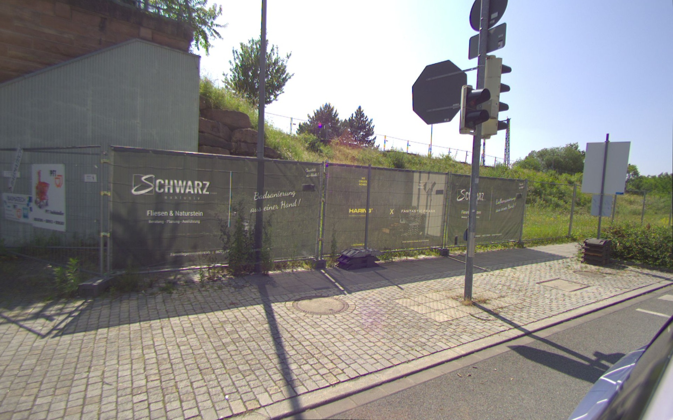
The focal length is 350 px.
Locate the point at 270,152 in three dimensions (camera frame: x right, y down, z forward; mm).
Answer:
(-1993, -1673, 11309)

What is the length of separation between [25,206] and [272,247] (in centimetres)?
423

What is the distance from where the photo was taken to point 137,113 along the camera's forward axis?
8.36 meters

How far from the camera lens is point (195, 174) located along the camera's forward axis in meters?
5.47

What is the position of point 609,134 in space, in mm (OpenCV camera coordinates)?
(6562, -1637, 8217)

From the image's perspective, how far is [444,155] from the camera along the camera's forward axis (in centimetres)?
3996

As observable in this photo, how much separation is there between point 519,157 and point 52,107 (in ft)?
280

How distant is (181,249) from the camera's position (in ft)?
17.9

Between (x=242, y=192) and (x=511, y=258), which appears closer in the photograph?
(x=242, y=192)

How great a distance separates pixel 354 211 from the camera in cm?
710

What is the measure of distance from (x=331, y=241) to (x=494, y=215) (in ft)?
17.0

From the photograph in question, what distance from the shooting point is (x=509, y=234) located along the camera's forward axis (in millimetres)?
10085

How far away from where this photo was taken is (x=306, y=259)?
22.7 feet

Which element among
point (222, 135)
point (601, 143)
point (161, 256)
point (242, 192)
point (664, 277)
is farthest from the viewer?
point (222, 135)

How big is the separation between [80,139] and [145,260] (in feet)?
14.3

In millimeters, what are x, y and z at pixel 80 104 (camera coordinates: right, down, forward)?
(-5553, -2166, 7673)

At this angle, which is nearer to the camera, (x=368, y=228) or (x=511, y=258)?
(x=368, y=228)

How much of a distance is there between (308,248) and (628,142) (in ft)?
25.2

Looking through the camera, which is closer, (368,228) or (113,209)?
(113,209)

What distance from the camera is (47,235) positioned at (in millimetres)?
7360

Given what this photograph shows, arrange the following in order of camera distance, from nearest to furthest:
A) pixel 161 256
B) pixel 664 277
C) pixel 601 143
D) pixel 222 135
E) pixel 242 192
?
pixel 161 256
pixel 242 192
pixel 664 277
pixel 601 143
pixel 222 135

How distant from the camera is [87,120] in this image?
7.74m

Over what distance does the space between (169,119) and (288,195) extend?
181 inches
